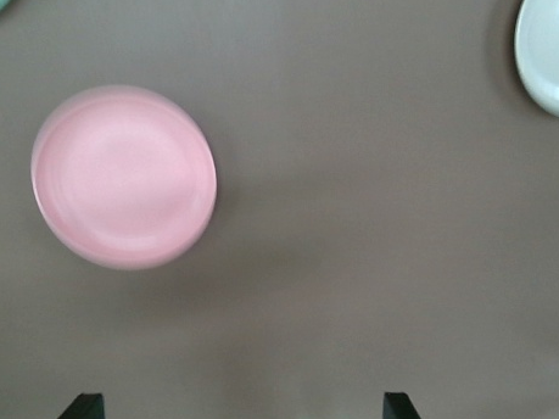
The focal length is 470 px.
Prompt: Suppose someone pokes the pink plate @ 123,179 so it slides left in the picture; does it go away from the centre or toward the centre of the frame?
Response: away from the centre

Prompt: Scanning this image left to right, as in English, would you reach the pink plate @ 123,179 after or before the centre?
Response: before

